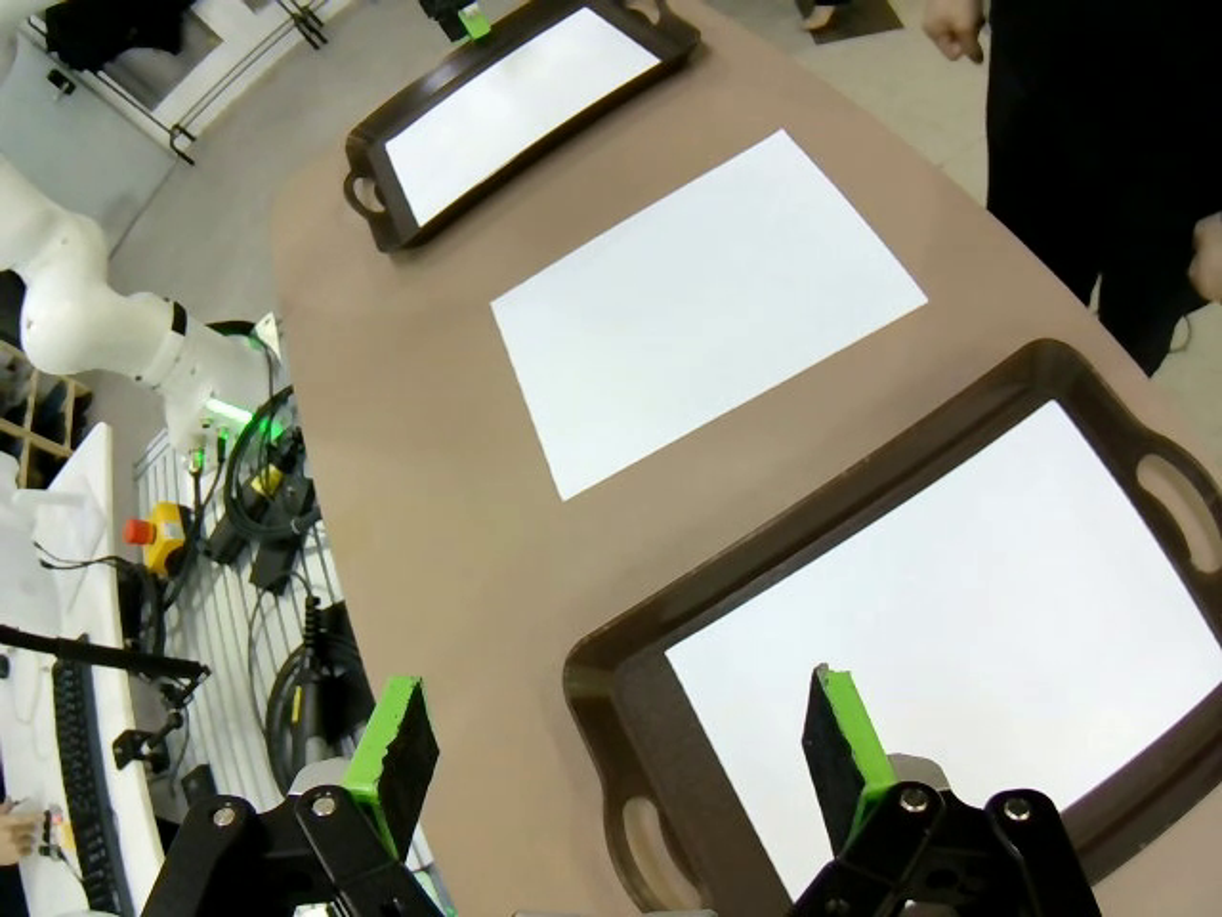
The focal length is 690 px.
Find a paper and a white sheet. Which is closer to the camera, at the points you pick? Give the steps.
Paper: at (753, 272), depth ≈ 49.4 cm
White sheet: at (583, 58), depth ≈ 66.3 cm
Depths: 49.4 < 66.3
Closer: paper
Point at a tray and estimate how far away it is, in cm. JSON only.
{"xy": [642, 734], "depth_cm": 41.0}
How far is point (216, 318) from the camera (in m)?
2.424
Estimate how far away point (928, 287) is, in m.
0.435
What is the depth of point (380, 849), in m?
0.083
